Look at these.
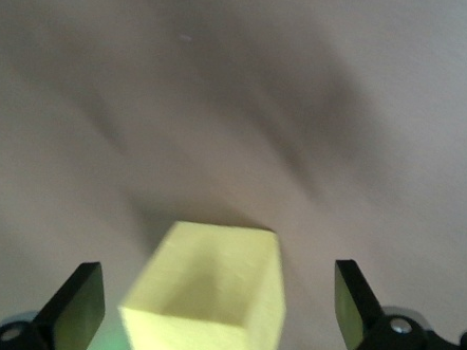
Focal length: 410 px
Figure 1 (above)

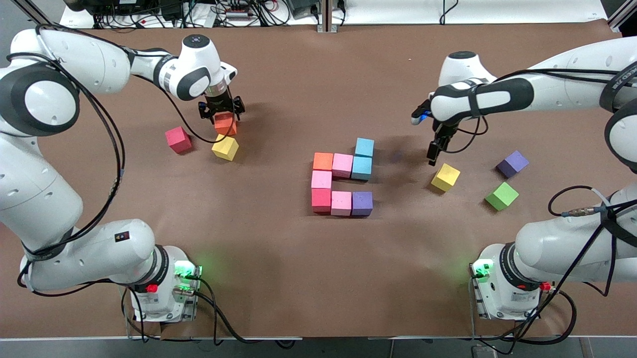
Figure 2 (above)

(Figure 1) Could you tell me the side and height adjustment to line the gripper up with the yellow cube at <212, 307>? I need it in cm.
0.3 cm left, 1.9 cm down
